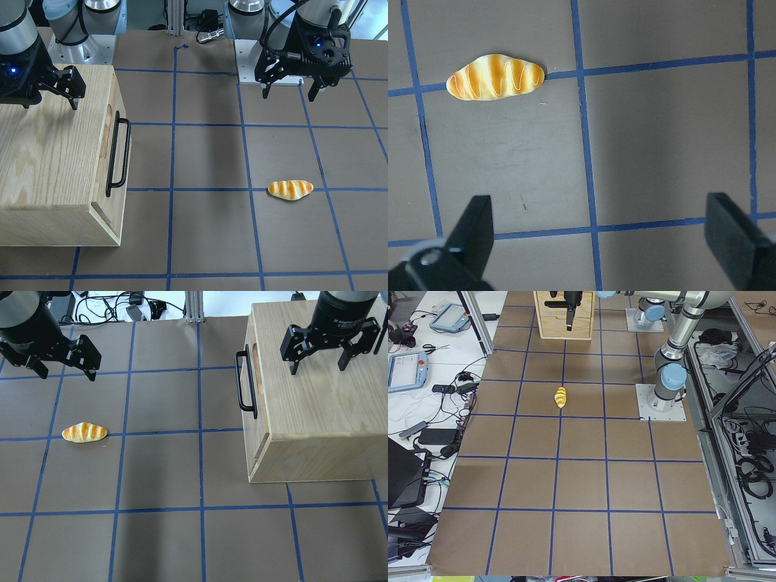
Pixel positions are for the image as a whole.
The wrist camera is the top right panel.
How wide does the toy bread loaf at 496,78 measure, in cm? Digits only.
6.1
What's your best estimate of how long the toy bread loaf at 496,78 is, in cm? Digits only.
13.5
